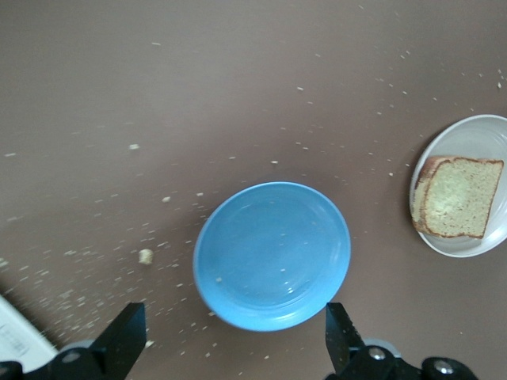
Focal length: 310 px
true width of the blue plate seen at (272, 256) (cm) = 20
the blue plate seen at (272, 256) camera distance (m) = 0.40
